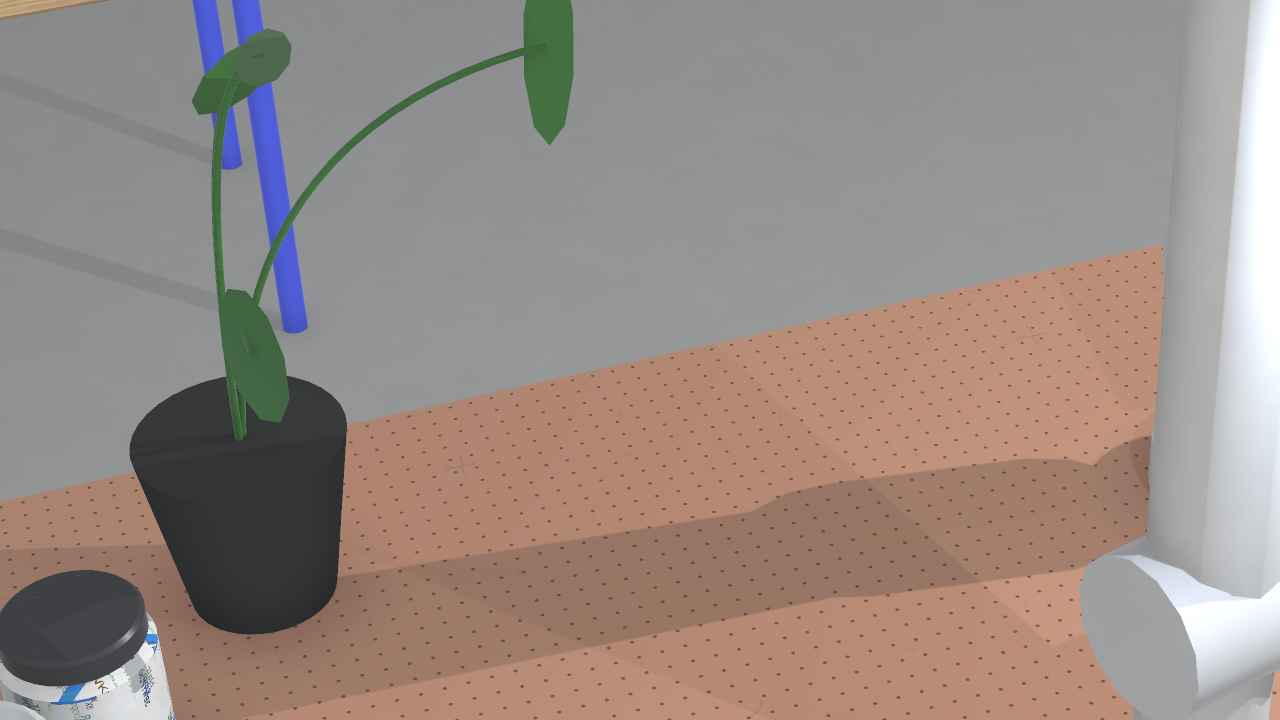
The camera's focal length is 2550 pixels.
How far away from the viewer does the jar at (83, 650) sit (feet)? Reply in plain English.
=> The z-distance from the camera to the jar at (83, 650) is 3.8 ft.
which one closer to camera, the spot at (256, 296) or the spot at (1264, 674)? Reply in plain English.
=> Of the spot at (256, 296) and the spot at (1264, 674), the shallower in depth is the spot at (1264, 674).
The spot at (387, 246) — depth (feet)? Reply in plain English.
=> From the look of it, the spot at (387, 246) is 9.6 ft from the camera.
